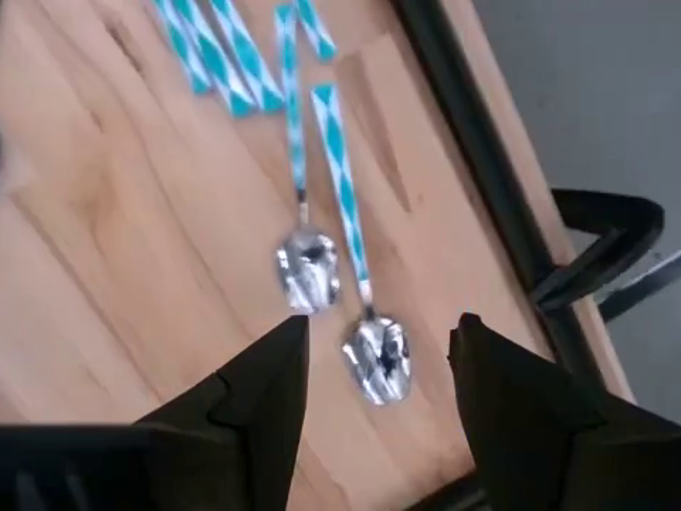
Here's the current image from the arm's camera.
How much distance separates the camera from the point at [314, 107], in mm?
272
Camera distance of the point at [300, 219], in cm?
28.5
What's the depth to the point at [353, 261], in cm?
28.7
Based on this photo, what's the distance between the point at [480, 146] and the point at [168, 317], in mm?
219
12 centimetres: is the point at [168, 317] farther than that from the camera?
yep
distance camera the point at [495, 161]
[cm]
28.2
